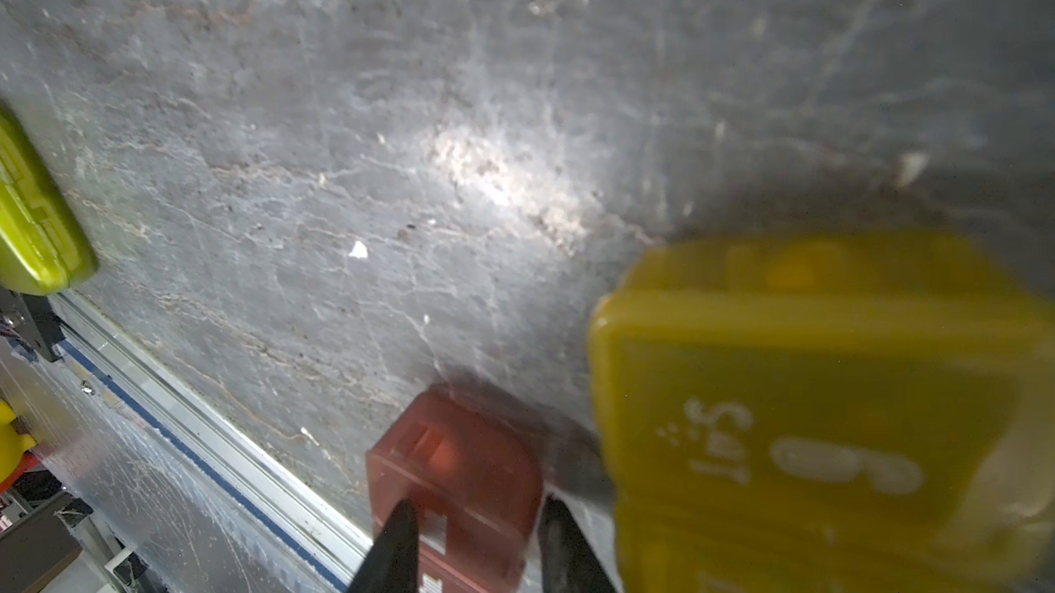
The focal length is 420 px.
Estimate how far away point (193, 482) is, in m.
0.249
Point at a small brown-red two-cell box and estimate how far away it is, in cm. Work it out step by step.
Location: (452, 460)
Endpoints: (373, 447), (524, 564)
Span in the image = sqrt((524 - 373)^2 + (564 - 447)^2) = 191 px
Real span: about 4.1 cm
Depth = focal length * real span / span in the image = 420 * 4.1 / 191 = 9.0 cm
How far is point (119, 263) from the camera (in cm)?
17.0
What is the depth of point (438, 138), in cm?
7.7
